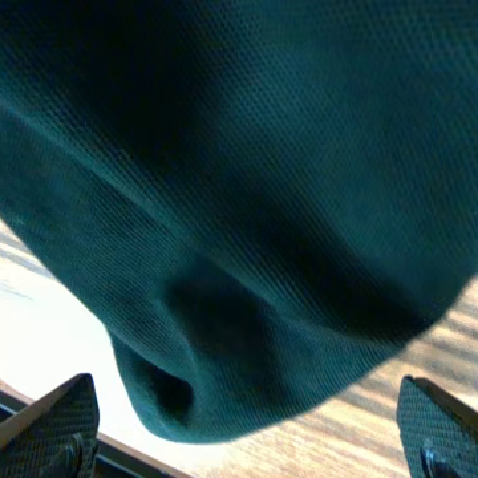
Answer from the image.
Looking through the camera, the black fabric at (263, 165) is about 7.8 centimeters away.
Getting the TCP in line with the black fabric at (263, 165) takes 0.1 centimeters to the right and 5.1 centimeters up.
